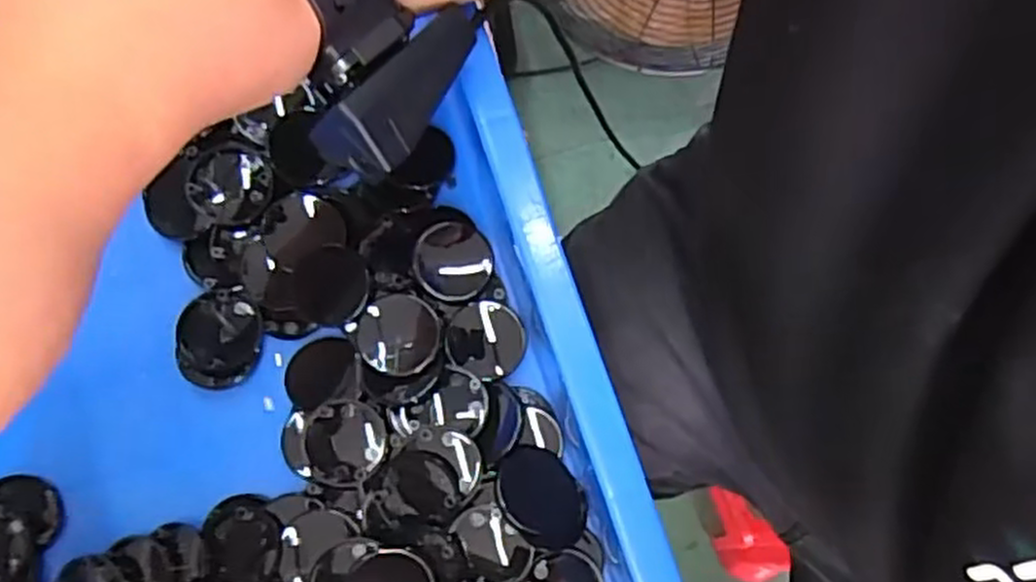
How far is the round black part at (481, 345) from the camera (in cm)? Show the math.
Edges: (444, 340), (527, 340)
Real span: about 3.9 cm
Span in the image = 527 - 444 = 83 px
Focal length: about 770 px
Distance from the camera = focal length * real span / span in the image = 770 * 3.9 / 83 = 36.2 cm
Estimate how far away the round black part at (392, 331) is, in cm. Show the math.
Edges: (354, 336), (442, 336)
Real span: about 4.0 cm
Span in the image = 442 - 354 = 88 px
Distance from the camera = focal length * real span / span in the image = 770 * 4.0 / 88 = 35.0 cm
